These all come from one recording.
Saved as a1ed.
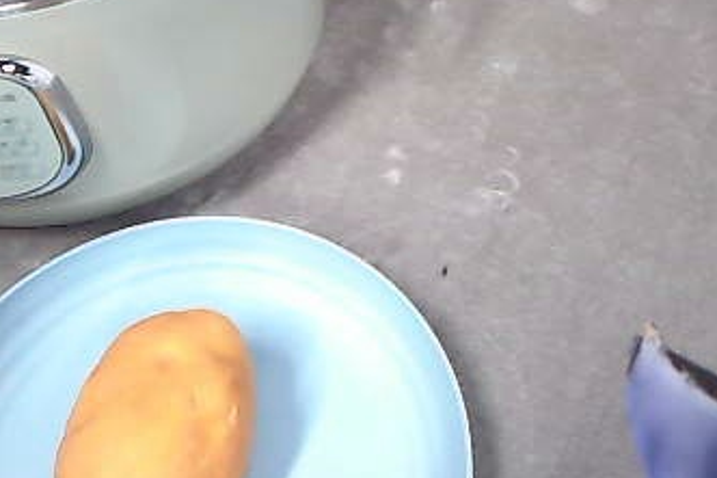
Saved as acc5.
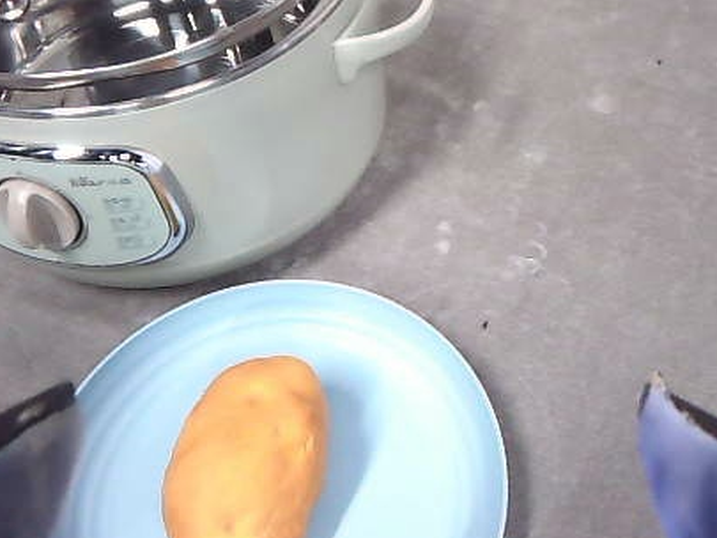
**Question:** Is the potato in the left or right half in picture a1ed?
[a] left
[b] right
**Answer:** [a]

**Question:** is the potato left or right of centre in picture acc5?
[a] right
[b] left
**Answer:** [b]

